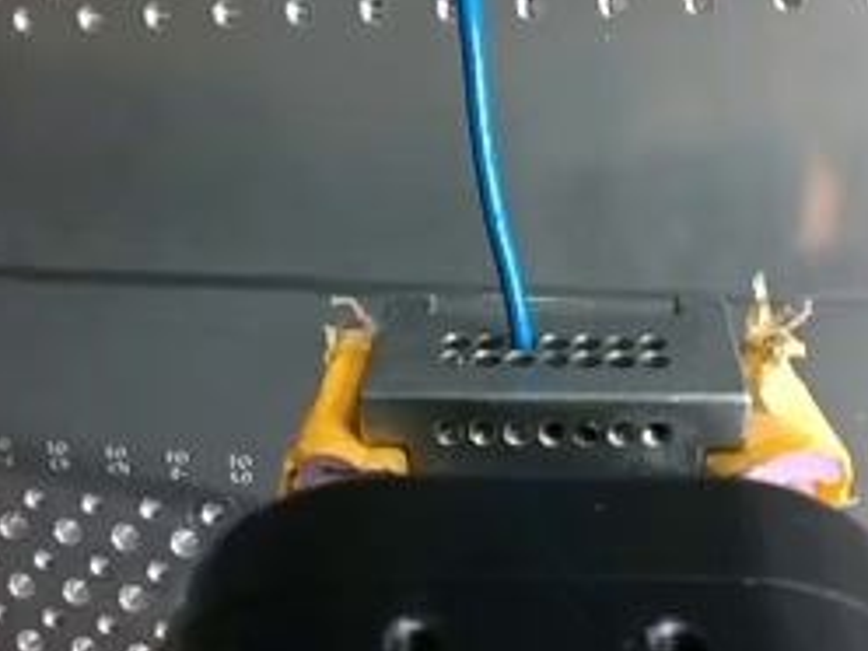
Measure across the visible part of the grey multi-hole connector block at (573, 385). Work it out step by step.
Actual span ≈ 4.2 cm
Endpoints: (365, 385), (743, 385)
Span in the image = 743 − 365 = 378 px
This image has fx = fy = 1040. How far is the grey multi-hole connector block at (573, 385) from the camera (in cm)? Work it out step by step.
Depth = focal length × actual span / span in the image = 1040 × 4.2 / 378 = 11.6 cm
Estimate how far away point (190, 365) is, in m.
0.297
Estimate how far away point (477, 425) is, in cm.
11.8
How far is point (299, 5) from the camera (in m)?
0.266
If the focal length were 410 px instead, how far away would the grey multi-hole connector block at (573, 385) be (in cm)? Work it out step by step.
Depth = focal length × actual span / span in the image = 410 × 4.2 / 378 = 4.6 cm
